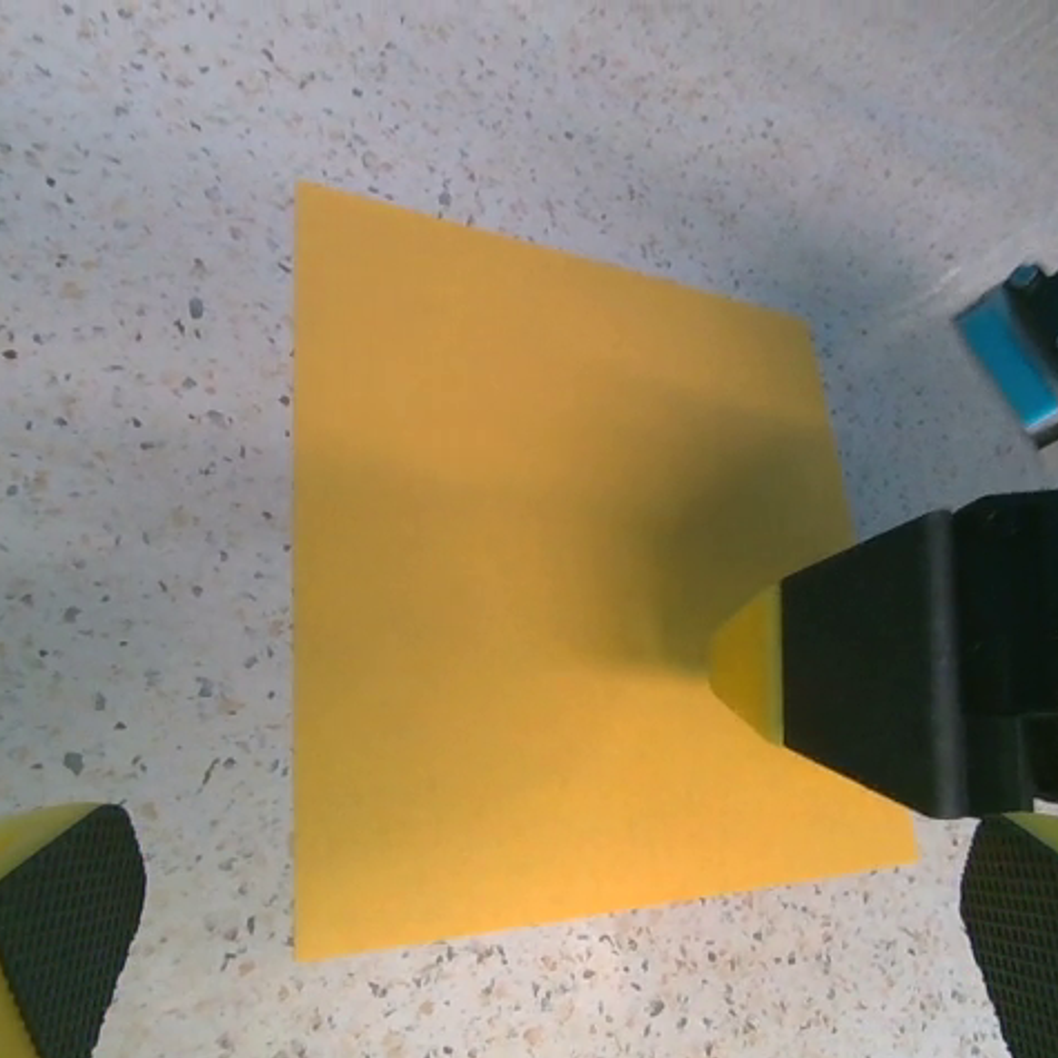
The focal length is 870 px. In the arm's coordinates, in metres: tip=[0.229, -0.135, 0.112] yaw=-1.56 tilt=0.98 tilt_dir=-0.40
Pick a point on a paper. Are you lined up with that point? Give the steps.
Paper: at (566, 457)
Where the gripper would land if lowered vertically: (292, 867)
Error right in the picture ≈ 0.064 m
Error up in the picture ≈ 0.110 m
Picture right, in the arm's axes = (cos(yaw), sin(yaw)) = (cos(-1.56), sin(-1.56)) = (0.011, -1.000)
Picture up, in the arm's axes = (-sin(yaw), cos(yaw)) = (1.000, 0.011)
Move = error right × picture right + error up × picture up = 0.064 × (0.011, -1.000) + 0.110 × (1.000, 0.011) = (0.111, -0.063) m
Goal = tip + move = (0.229, -0.135) + (0.111, -0.063) = (0.340, -0.198) m
Distance to move = √(0.111² + (-0.063)²) = 0.128 m
Lined up (within 0.02 m)? 0.128 ≥ 0.02, so no
